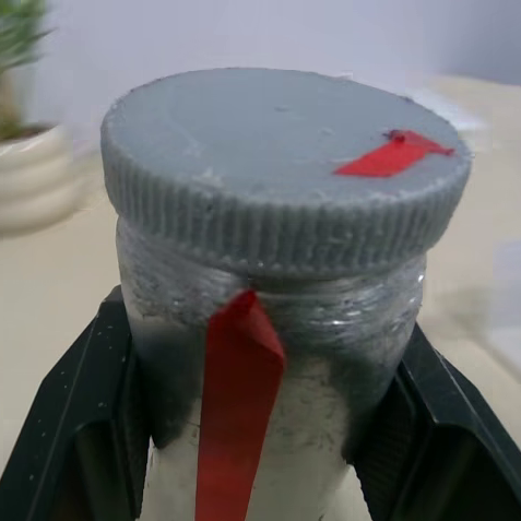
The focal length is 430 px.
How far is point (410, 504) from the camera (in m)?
0.064
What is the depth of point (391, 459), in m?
0.065
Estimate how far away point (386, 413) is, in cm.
6.6
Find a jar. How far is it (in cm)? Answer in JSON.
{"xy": [280, 135], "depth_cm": 5.8}
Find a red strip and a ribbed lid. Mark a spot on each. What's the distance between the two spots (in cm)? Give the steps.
Red strip: at (226, 447), depth ≈ 6.2 cm
Ribbed lid: at (218, 131), depth ≈ 5.8 cm
Difference in the image plane ≈ 4.4 cm
Depth difference = 6.2 - 5.8 = 0.4 cm
Distance = √(difference in the image plane² + depth difference²) = √(4.4² + 0.4²) = 4.4 cm
